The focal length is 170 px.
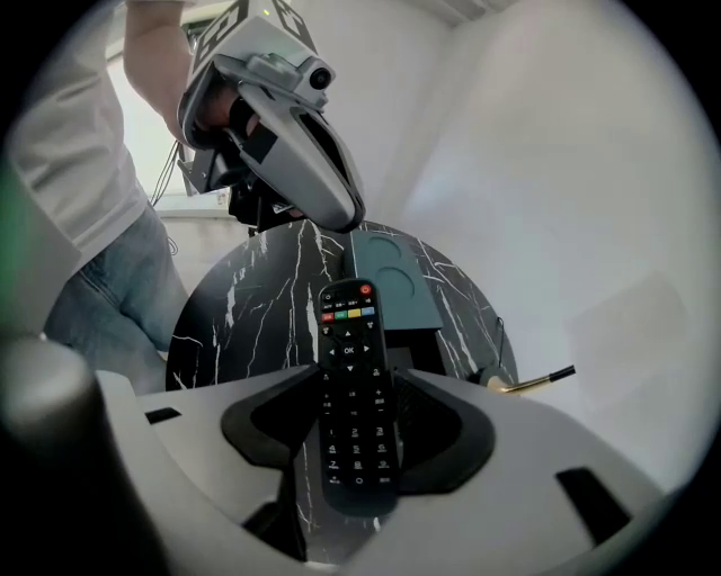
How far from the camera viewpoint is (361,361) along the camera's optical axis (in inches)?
3.79

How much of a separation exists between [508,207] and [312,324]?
676mm

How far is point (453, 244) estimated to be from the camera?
26.55 inches

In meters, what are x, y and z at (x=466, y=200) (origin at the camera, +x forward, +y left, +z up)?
(0.597, -0.435, 0.352)

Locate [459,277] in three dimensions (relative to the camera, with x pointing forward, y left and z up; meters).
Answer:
(0.525, -0.325, 0.028)

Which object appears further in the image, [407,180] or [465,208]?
[407,180]

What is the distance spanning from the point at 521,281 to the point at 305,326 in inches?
23.55

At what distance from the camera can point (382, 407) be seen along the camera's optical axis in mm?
83

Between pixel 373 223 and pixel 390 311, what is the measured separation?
15.43 inches

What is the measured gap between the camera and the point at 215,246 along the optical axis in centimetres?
115.9

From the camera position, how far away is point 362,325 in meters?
0.10

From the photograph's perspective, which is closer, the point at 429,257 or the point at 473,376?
the point at 473,376

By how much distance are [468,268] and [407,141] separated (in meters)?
1.08

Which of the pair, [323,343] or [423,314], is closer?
[323,343]

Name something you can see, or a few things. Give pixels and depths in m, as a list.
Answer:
- remote control [355, 339]: 0.102 m
- black marble table [248, 327]: 0.246 m
- container [397, 270]: 0.335 m

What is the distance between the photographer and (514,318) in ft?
1.37

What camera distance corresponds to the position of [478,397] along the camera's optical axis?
0.165ft

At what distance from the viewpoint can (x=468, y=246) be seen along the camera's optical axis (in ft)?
1.98
